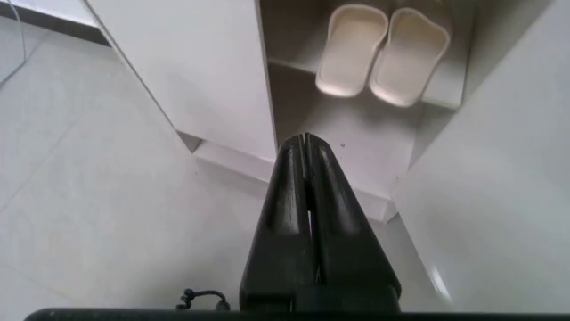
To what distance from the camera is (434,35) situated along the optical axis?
0.412 metres

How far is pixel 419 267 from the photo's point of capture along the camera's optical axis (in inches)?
25.52

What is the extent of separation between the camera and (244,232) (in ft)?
2.395

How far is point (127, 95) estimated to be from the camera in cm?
96.3

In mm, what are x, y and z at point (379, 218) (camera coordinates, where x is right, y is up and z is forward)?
(239, -147, 713)

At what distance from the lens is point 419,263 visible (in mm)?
651

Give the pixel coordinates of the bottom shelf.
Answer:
(351, 134)

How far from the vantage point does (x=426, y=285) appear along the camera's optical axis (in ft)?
2.072

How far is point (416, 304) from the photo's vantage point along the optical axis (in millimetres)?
630

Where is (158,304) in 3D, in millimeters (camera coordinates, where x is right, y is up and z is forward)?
(-294, -349, 686)

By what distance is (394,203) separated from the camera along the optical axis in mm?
665
